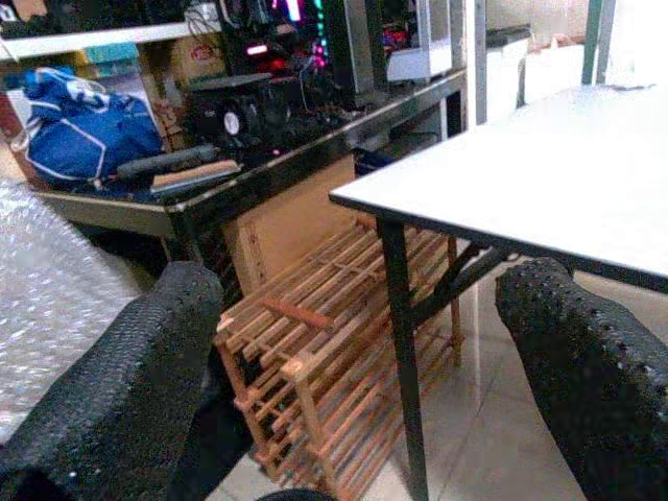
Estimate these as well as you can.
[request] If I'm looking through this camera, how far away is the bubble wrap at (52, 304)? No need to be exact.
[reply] approx. 21 centimetres
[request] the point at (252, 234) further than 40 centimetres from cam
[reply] yes
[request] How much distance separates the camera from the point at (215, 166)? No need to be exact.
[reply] approx. 78 centimetres
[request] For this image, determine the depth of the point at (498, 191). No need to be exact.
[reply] approx. 47 centimetres
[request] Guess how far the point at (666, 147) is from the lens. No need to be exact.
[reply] approx. 50 centimetres
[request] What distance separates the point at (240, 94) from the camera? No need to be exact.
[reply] approx. 100 centimetres
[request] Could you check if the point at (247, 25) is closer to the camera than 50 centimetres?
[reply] no
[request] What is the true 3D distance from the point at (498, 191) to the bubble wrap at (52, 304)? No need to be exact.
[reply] approx. 43 centimetres
